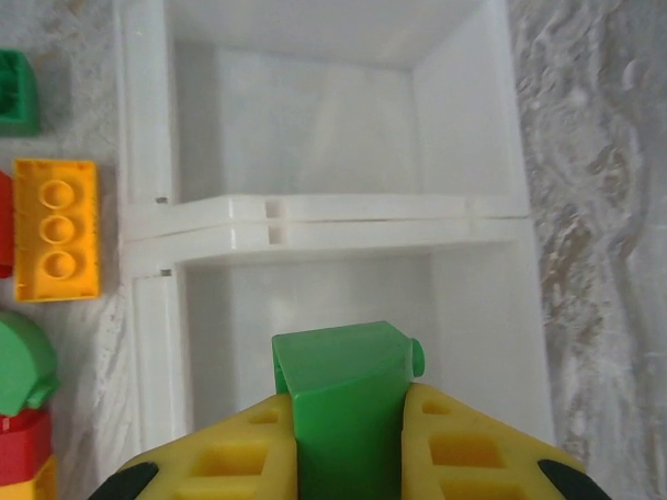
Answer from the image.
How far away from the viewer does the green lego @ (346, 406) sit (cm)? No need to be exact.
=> 8 cm.
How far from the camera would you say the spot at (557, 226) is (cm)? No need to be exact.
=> 31 cm.
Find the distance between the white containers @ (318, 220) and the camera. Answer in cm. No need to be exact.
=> 16 cm.
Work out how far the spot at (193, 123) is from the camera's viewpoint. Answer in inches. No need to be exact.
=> 9 in.
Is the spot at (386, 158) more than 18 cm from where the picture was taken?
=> Yes.
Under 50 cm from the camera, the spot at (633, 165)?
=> Yes.
